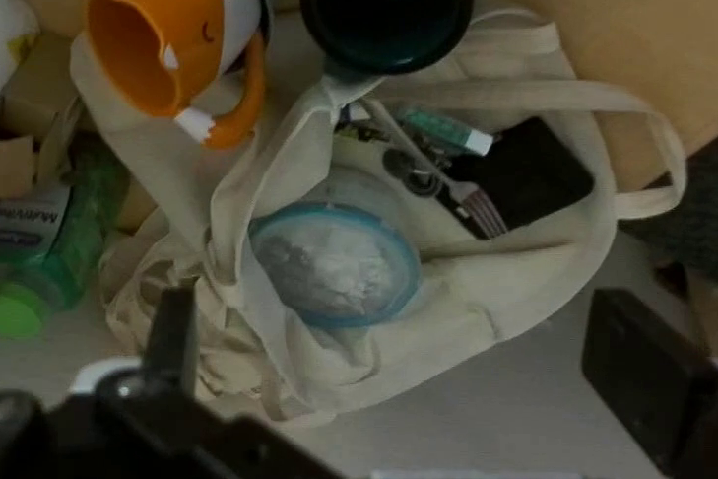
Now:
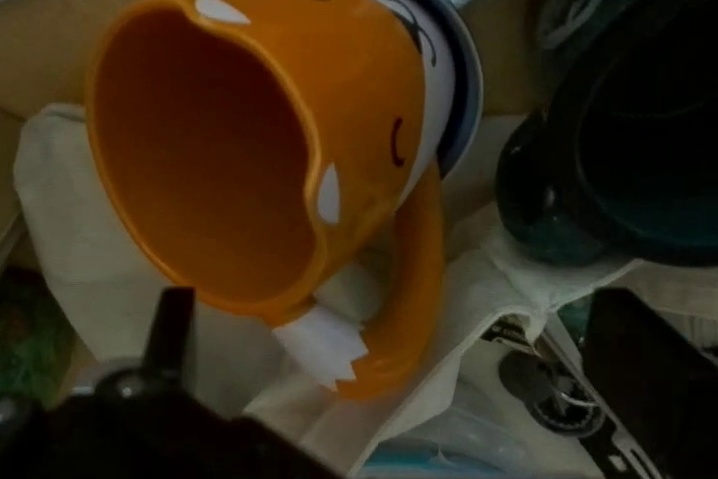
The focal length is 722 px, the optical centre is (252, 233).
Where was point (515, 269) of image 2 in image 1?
[331, 89]
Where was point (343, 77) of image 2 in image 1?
[173, 10]
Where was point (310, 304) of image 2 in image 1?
[186, 106]
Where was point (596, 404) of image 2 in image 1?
[432, 172]
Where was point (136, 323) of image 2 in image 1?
[153, 152]
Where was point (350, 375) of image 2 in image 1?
[208, 135]
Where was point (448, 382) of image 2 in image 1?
[322, 161]
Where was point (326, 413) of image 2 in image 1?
[246, 180]
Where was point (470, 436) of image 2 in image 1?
[354, 198]
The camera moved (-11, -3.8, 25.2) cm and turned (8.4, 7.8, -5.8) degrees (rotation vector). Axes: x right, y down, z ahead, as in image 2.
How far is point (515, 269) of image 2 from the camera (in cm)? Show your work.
Match in image 1: (331, 89)
Lens distortion: small
Corrected for the turn = (331, 89) rotated by (-8.4, -7.8, 5.8) degrees = (240, 201)
Disparity in x = 240 - 515 = -275 px
Pixels from centre = 240 - 252 = -12 px
Depth = (focal length * move right - pixels from centre * move ahead) / disparity = (722 * (-11) - (-12) * 25.2) / (-275) = (-7942 - (-302.4)) / (-275) = -7639.6 / (-275) = 27.8 cm
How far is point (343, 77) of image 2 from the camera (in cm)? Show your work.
Match in image 1: (173, 10)
Lens distortion: small
Corrected for the turn = (173, 10) rotated by (-8.4, -7.8, 5.8) degrees = (94, 106)
Disparity in x = 94 - 343 = -249 px
Pixels from centre = 94 - 252 = -158 px
Depth = (focal length * move right - pixels from centre * move ahead) / disparity = (722 * (-11) - (-158) * 25.2) / (-249) = (-7942 - (-3981.6)) / (-249) = -3960.4 / (-249) = 15.9 cm
